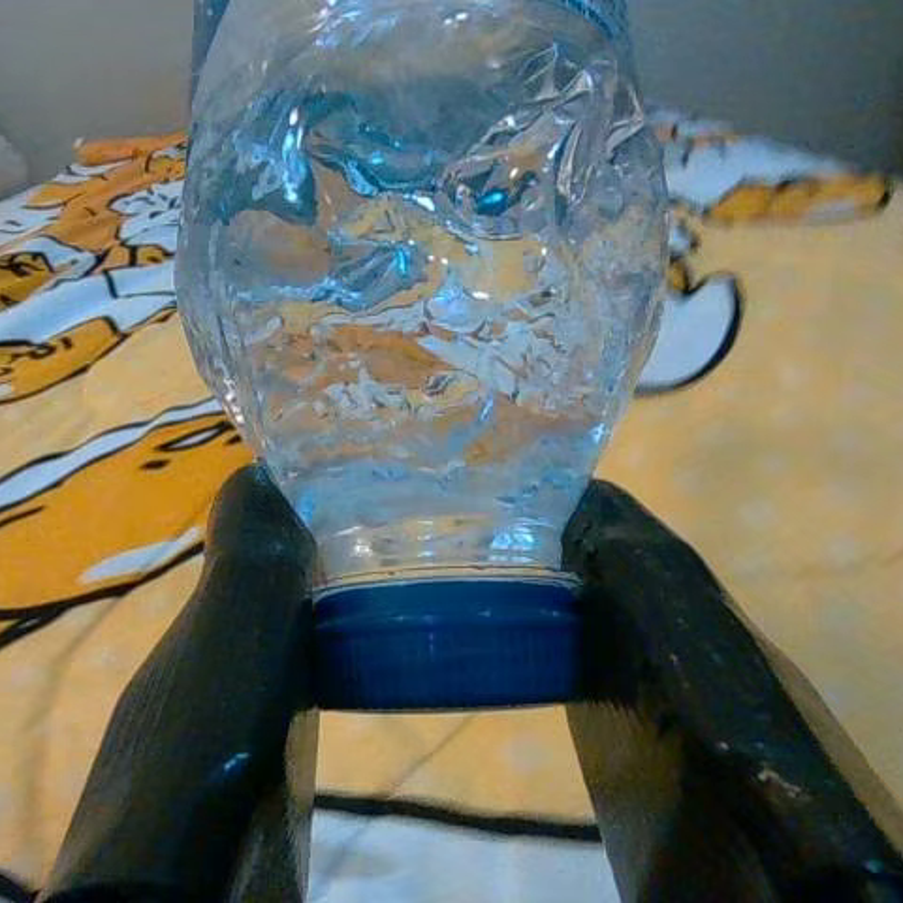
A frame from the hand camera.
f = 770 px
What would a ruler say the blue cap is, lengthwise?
26mm

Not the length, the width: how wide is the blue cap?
12mm

